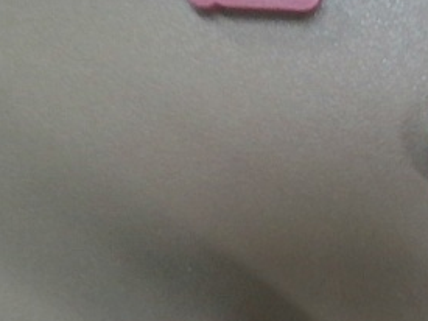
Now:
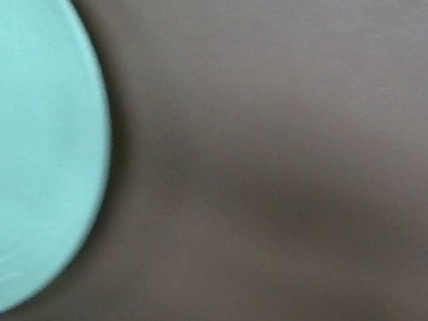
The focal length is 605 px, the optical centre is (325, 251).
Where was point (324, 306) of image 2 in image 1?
out of view
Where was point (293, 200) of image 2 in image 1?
out of view
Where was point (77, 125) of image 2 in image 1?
out of view
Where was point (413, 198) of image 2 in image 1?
out of view
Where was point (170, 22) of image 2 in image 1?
out of view
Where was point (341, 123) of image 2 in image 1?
out of view
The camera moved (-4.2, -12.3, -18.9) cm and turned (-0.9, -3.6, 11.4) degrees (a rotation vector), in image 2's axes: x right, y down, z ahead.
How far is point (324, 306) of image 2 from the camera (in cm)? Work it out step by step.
Match in image 1: out of view, so can't triangulate
Depth by eye: about 30.5 cm
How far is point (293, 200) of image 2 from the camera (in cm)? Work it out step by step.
Match in image 1: out of view, so can't triangulate
Depth by eye: about 28.9 cm
